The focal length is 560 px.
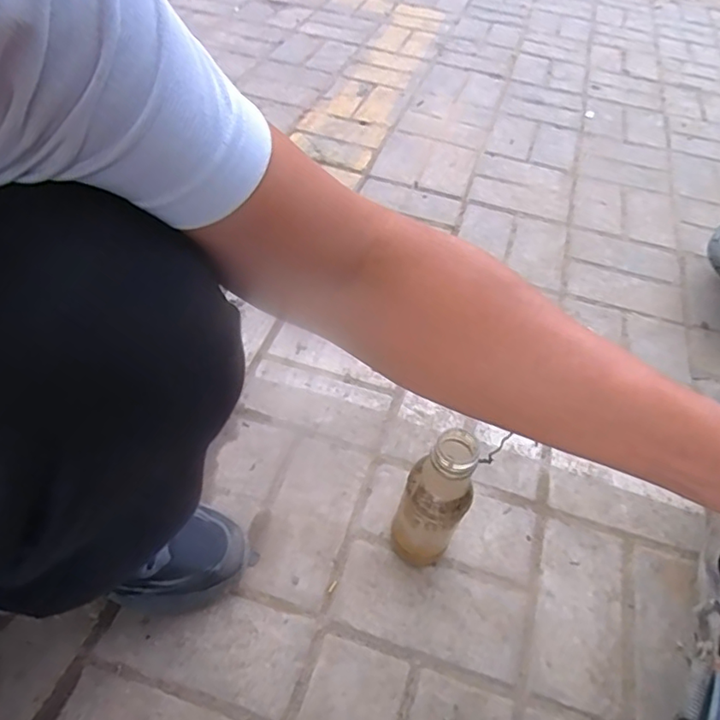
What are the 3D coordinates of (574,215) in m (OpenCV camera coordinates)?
(0.397, -0.267, 1.045)

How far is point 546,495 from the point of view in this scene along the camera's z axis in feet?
2.172

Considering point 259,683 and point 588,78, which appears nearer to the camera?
point 259,683

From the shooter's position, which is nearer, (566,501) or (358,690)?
(358,690)

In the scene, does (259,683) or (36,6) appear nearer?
(36,6)

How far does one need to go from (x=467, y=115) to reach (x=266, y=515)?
3.428 feet

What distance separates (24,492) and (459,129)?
1.206 metres

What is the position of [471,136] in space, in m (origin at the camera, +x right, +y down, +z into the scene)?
(0.242, -0.484, 1.220)

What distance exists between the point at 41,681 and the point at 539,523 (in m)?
0.514

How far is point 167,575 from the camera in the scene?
0.519 m

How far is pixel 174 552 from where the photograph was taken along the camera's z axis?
52.6 centimetres

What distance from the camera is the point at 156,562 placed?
1.700 ft

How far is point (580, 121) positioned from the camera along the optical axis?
51.67 inches

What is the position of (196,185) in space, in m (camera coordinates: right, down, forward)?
(-0.063, -0.067, 0.216)

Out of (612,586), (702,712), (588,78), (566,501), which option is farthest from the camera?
(588,78)

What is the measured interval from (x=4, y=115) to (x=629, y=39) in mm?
2001

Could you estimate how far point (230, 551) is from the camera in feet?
1.767

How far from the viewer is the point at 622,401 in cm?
27.9

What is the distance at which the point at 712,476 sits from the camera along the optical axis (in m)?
0.270

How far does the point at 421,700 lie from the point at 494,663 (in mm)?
78

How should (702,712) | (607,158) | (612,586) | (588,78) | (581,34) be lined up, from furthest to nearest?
(581,34)
(588,78)
(607,158)
(612,586)
(702,712)

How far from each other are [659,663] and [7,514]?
0.584m

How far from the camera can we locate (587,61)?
154.1 centimetres
